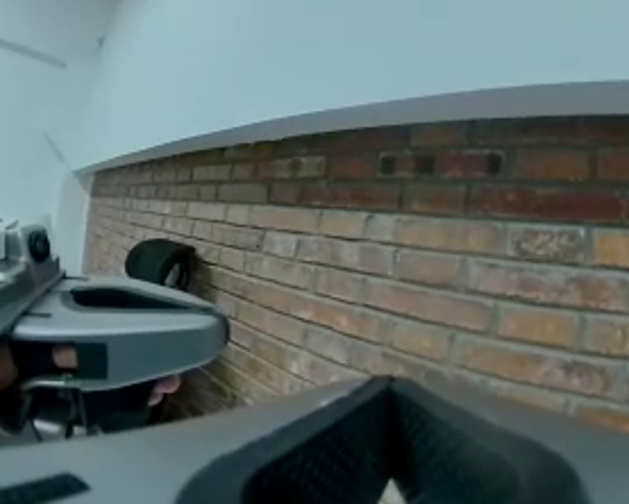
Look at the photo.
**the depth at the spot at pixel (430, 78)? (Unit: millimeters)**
about 367 mm

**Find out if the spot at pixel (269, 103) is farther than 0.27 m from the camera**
yes

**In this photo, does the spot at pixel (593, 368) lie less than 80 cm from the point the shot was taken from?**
yes

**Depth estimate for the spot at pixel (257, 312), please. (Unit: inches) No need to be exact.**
about 31 in

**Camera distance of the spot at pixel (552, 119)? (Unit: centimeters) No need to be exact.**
about 37 cm

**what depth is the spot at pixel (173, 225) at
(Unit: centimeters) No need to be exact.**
about 112 cm

